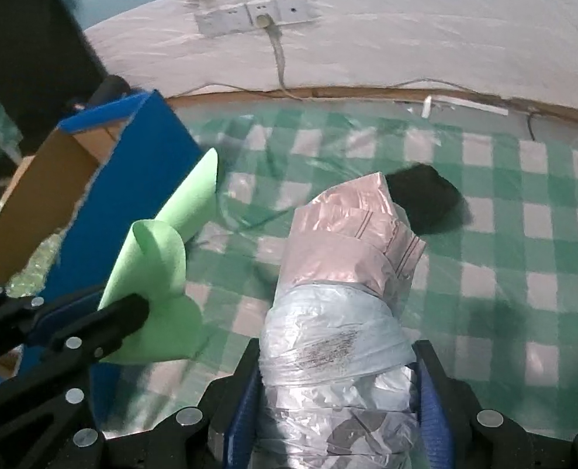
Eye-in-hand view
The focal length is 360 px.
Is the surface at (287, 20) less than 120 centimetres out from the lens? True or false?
True
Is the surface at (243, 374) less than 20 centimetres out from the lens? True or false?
True
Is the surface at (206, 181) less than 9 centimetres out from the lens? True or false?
False
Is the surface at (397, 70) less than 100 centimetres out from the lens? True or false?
True
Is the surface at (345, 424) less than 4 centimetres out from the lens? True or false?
False
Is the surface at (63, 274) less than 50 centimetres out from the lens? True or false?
True
